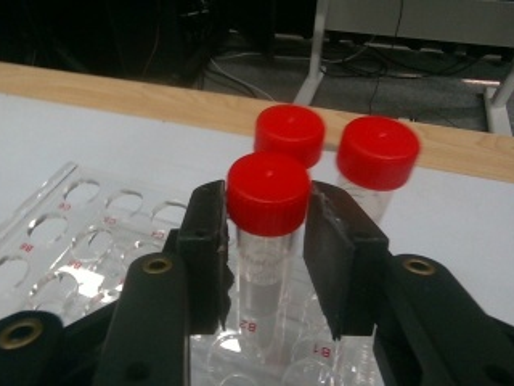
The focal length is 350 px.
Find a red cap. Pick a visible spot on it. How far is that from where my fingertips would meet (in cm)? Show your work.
Where the fingertips would meet: pixel (259, 212), depth ~ 11.2 cm
Red cap: pixel (378, 151), depth ~ 9.0 cm
Ahead = object depth - fingertip depth = 9.0 - 11.2 = -2.2 cm
Right of the fingertips ~ 2.9 cm
Down from the fingertips ~ -1.7 cm
Distance = sqrt(ahead**2 + right**2 + down**2) = sqrt((-2.2)**2 + 2.9**2 + (-1.7)**2) = 4.0 cm
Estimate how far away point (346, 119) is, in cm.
36.1
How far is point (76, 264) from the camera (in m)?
0.139
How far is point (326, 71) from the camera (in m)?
1.704
